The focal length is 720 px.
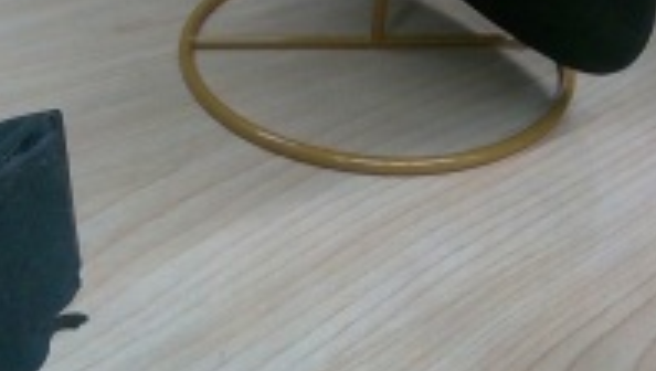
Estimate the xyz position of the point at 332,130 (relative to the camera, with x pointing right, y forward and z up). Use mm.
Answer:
(2, 253, 20)

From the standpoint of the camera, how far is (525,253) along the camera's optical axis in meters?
0.21

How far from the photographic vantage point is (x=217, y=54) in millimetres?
286

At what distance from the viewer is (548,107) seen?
0.877ft

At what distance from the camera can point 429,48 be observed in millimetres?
297

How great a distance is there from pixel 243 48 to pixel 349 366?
0.15 m

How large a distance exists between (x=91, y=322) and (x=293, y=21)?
0.542 feet

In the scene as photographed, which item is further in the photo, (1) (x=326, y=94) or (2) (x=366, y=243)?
(1) (x=326, y=94)

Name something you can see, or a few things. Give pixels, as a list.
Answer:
- gold wire stand [379,44]

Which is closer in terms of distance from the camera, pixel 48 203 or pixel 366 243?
pixel 48 203

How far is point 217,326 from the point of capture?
19.3 cm

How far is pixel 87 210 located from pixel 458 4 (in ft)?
0.63

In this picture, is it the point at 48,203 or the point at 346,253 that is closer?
the point at 48,203

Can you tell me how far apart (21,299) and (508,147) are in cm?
19.4

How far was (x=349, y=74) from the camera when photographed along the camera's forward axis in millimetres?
281

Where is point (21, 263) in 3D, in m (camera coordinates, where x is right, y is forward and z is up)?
(-0.032, 0.078, -0.008)

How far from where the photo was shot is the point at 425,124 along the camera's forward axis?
25.8 cm

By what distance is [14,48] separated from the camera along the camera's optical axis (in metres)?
0.29
